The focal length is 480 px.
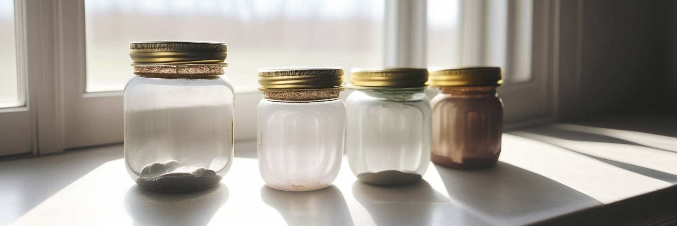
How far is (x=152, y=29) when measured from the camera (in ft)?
2.80

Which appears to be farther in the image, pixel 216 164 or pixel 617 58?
pixel 617 58

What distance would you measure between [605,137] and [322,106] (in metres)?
0.82

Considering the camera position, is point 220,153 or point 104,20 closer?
point 220,153

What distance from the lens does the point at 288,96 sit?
58cm

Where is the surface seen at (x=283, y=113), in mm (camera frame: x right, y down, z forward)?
(-67, 0, 583)

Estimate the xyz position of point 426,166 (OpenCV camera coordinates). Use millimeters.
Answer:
(121, 74, 667)

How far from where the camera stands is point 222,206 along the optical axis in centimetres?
56

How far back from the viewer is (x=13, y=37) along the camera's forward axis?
757mm

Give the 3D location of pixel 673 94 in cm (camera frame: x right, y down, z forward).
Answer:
(114, -6, 165)

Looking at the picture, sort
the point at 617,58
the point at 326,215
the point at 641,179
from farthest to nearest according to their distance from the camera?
the point at 617,58
the point at 641,179
the point at 326,215

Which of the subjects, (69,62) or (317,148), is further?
(69,62)

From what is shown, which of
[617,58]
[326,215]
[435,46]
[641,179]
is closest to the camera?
[326,215]

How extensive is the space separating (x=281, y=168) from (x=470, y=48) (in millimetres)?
894

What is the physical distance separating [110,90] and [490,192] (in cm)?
65

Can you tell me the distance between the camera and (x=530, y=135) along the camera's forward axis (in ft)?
3.78

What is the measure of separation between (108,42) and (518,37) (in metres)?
1.04

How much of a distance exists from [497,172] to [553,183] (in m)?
0.09

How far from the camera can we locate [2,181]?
25.4 inches

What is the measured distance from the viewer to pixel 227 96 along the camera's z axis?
0.61m

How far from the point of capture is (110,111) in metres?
0.85

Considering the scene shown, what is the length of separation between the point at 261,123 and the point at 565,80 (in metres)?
1.11

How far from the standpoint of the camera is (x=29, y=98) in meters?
0.77
